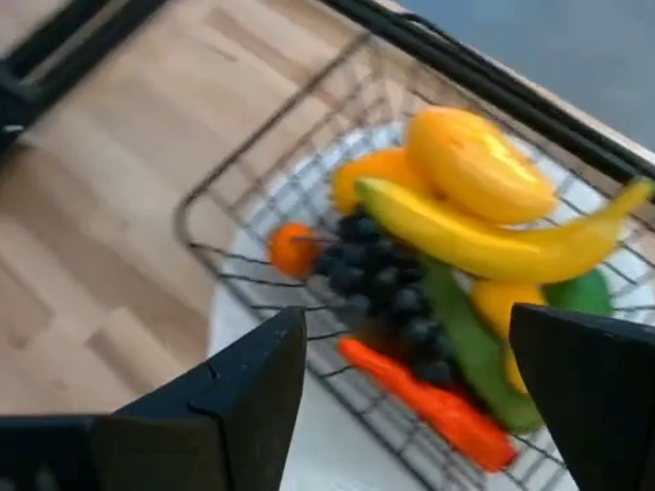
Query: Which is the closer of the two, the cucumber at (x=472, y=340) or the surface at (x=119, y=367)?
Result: cucumber at (x=472, y=340)
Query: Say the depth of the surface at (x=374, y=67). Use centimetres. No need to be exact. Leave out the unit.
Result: 46
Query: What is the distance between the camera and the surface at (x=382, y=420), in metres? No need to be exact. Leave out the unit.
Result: 0.35
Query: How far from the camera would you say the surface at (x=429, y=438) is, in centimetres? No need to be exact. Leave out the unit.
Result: 34
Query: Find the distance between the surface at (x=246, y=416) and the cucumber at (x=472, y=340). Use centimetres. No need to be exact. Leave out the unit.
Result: 28
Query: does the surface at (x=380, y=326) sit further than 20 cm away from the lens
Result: yes
